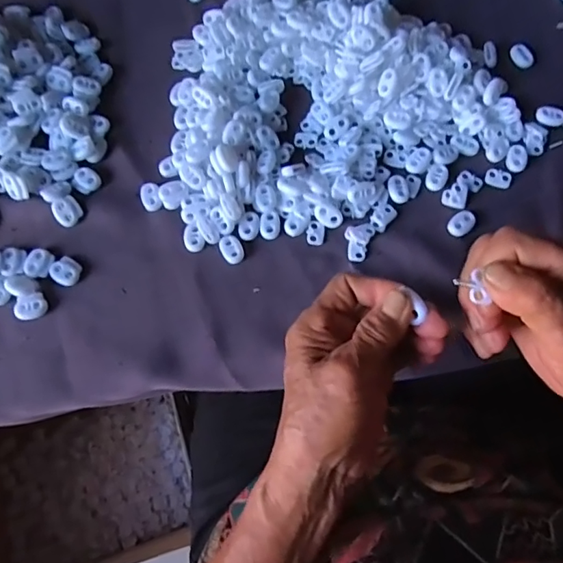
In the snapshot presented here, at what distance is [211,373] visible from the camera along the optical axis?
35.4 centimetres

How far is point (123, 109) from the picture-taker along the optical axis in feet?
1.399

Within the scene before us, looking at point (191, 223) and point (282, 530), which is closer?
point (282, 530)

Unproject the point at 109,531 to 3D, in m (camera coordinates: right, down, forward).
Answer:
(-0.261, 0.380, 0.779)

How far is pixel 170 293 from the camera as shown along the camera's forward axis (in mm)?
371

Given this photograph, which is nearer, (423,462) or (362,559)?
(362,559)

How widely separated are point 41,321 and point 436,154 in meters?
0.318

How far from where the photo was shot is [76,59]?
42.9 centimetres

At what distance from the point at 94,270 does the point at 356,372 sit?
222mm

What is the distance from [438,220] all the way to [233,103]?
0.604 ft

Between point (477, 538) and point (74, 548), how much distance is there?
718mm

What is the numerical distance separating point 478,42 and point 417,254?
0.203 meters

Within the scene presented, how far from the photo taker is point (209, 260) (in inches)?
14.86

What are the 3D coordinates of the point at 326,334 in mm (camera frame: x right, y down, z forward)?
(24, 28, 278)

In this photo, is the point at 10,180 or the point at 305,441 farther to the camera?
the point at 10,180

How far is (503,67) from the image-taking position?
432 millimetres

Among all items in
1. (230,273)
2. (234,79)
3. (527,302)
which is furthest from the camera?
(234,79)

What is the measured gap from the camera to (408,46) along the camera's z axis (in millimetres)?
408

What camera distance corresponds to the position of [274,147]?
1.311 ft

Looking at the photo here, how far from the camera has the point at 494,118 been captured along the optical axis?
405 mm

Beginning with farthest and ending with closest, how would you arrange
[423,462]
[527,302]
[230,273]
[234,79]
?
[234,79] → [230,273] → [423,462] → [527,302]

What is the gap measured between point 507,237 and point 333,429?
13.0 cm

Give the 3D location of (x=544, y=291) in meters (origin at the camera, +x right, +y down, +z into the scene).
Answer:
(0.123, 0.005, 0.239)
